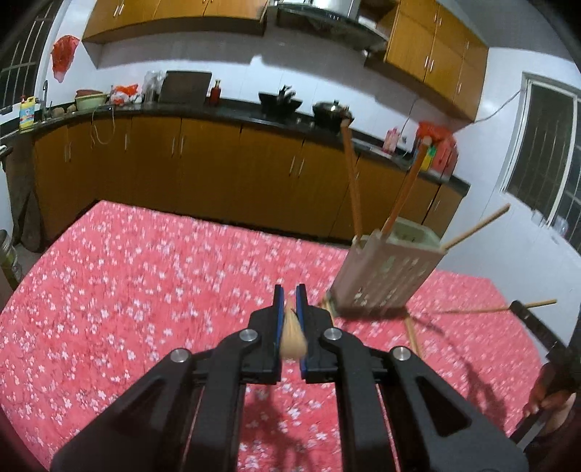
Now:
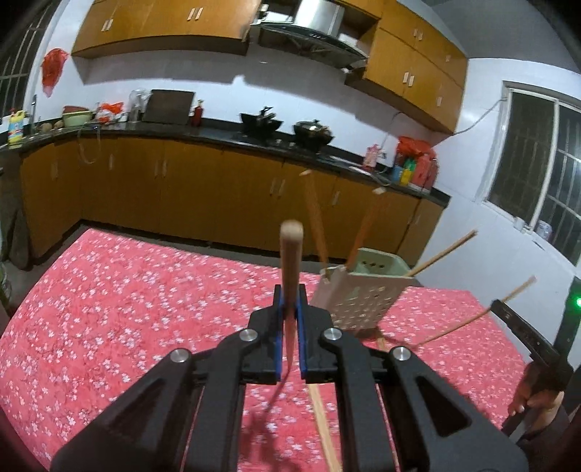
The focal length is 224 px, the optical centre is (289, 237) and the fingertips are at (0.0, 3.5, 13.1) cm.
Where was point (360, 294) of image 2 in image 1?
[394, 266]
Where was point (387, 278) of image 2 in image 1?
[421, 250]
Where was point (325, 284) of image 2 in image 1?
[358, 253]
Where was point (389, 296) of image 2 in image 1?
[422, 271]
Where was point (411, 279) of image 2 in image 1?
[442, 255]
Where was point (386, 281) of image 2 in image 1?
[420, 254]
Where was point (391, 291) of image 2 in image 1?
[424, 265]
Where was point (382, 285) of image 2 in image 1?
[416, 258]
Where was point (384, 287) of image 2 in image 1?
[417, 260]
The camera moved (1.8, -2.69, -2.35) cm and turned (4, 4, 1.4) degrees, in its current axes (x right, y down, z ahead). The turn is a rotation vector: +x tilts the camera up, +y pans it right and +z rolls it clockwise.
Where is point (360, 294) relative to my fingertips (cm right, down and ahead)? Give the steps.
In image 1: (394, 266)
Lens distortion: too large to triangulate
Depth by eye ≈ 28.6 cm
Right of the camera ≈ 9.6 cm
Down from the camera ≈ 7.8 cm
From the fingertips = (right, down, depth) − fingertips = (9.6, 7.8, 28.6) − (0.0, 3.5, 13.1) = (9.6, 4.3, 15.5) cm
Is that point where the fingertips would close? no
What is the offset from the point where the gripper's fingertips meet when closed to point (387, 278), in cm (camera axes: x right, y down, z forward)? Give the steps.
In image 1: (421, 250)
Lens distortion: too large to triangulate
Depth by eye ≈ 27.8 cm
Right of the camera ≈ 13.2 cm
Down from the camera ≈ 5.6 cm
From the fingertips = (right, down, depth) − fingertips = (13.2, 5.6, 27.8) − (0.0, 3.5, 13.1) = (13.2, 2.1, 14.7) cm
Is that point where the fingertips would close? no
